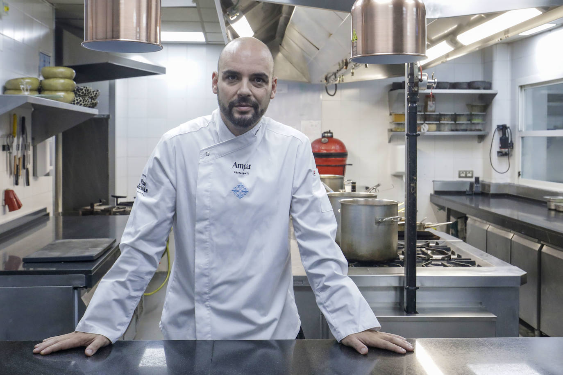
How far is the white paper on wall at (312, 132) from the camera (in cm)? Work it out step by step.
Endpoints: (299, 129), (321, 129)
Real size: about 25.8 cm
Apparent size = 321 - 299 = 22 px
Focal length: about 520 px
Distance from the camera = focal length * real size / apparent size = 520 * 25.8 / 22 = 609.8 cm
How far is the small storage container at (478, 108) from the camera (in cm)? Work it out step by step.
Endpoints: (467, 107), (486, 106)
Real size: about 21.8 cm
Apparent size = sqrt((486 - 467)^2 + (107 - 106)^2) = 19 px
Distance from the camera = focal length * real size / apparent size = 520 * 21.8 / 19 = 596.6 cm
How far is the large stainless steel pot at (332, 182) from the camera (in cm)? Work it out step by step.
Endpoints: (320, 178), (344, 178)
Real size: about 19.7 cm
Apparent size = 344 - 320 = 24 px
Distance from the camera = focal length * real size / apparent size = 520 * 19.7 / 24 = 426.8 cm
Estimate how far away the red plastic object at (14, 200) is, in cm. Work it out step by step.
Endpoints: (4, 189), (17, 210)
Real size: about 14.3 cm
Apparent size = sqrt((17 - 4)^2 + (210 - 189)^2) = 25 px
Distance from the camera = focal length * real size / apparent size = 520 * 14.3 / 25 = 297.4 cm
